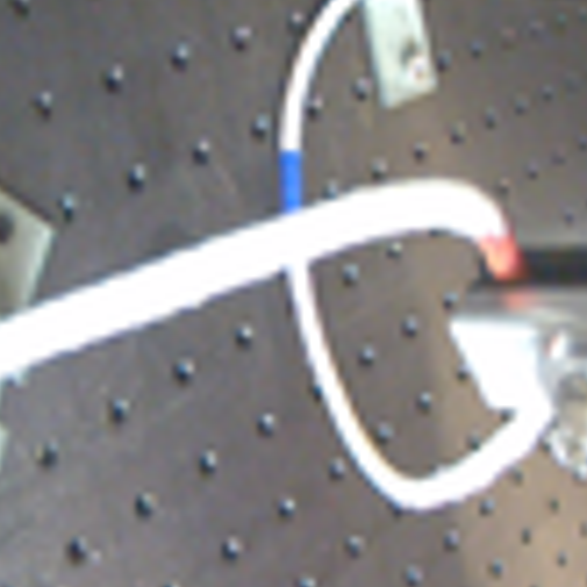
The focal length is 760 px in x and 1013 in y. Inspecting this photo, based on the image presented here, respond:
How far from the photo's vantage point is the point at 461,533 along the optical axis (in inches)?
13.15

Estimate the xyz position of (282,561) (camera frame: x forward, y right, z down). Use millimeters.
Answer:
(276, -4, 75)

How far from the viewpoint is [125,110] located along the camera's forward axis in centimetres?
24.3

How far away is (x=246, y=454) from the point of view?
26.8 centimetres

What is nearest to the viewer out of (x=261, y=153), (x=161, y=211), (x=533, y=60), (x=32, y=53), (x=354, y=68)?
(x=32, y=53)

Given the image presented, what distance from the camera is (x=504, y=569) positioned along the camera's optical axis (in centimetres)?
35.2

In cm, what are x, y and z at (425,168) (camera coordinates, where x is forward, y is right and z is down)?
(32.4, 5.7, -4.1)

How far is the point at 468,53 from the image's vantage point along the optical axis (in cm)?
34.2

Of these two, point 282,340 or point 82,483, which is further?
point 282,340

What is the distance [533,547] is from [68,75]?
0.915 feet

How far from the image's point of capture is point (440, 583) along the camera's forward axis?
326 millimetres

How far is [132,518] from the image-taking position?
242mm

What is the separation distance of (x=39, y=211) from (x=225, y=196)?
67 millimetres

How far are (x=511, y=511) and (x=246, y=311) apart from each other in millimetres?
168

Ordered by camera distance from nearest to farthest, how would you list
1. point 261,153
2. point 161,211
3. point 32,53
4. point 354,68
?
point 32,53 < point 161,211 < point 261,153 < point 354,68

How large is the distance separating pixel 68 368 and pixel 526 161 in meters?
0.239

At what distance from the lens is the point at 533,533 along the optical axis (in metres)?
0.366

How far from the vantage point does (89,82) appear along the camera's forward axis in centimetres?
23.6

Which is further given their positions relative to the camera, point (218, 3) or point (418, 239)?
point (418, 239)

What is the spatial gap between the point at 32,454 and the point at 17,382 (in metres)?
0.017

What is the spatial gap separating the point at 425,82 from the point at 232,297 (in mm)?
117

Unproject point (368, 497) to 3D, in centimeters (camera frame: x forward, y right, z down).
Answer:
(30.2, 3.0, 6.2)

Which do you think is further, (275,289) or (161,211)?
(275,289)
